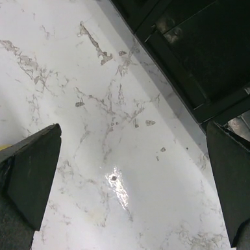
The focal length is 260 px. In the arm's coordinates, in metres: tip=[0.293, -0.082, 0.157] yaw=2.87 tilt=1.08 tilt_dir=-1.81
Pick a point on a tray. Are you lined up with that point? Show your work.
Tray: at (210, 52)
Where the gripper would land, going straight down: (141, 140)
Error right in the picture ≈ 0.084 m
Error up in the picture ≈ 0.103 m
Picture right, in the arm's axes = (cos(yaw), sin(yaw)) = (cos(2.87), sin(2.87)) = (-0.963, 0.268)
Picture up, in the arm's axes = (-sin(yaw), cos(yaw)) = (-0.268, -0.963)
Move = error right × picture right + error up × picture up = 0.084 × (-0.963, 0.268) + 0.103 × (-0.268, -0.963) = (-0.108, -0.077) m
Goal = tip + move = (0.293, -0.082) + (-0.108, -0.077) = (0.185, -0.159) m
Distance to move = √((-0.108)² + (-0.077)²) = 0.133 m
Lined up (within 0.02 m)? 0.133 ≥ 0.02, so no
